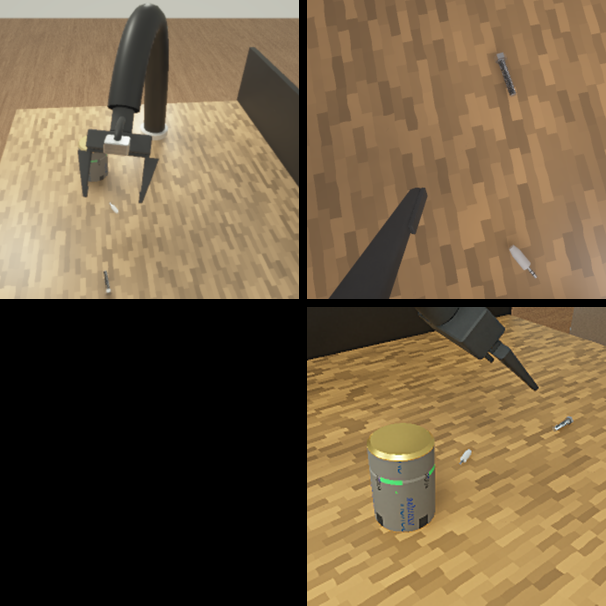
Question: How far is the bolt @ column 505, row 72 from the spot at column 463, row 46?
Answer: 0.060 m

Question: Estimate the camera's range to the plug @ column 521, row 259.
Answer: 0.231 m

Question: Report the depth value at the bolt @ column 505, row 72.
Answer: 0.249 m

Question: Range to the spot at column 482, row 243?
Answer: 0.248 m

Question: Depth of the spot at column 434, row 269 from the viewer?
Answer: 0.254 m

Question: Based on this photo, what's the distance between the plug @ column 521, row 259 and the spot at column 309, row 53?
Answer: 0.315 m

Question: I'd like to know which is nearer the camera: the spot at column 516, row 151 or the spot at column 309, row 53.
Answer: The spot at column 516, row 151

